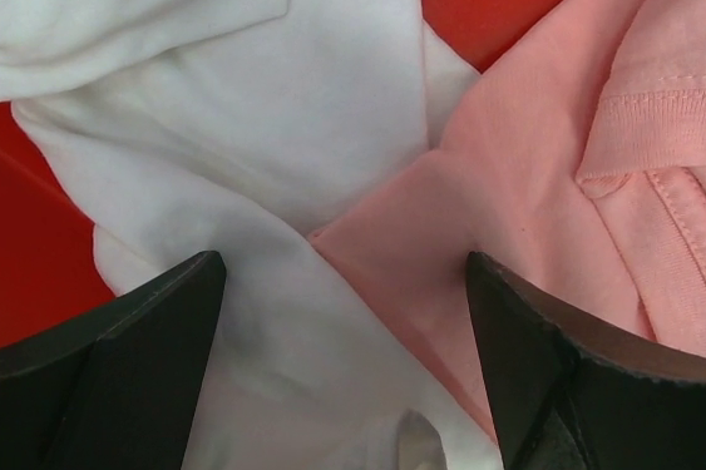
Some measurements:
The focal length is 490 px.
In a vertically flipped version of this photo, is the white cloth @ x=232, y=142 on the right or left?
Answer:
Left.
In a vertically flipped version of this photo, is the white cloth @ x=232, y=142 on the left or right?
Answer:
Left.
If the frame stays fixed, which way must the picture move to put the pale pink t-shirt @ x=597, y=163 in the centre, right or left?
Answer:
Left.
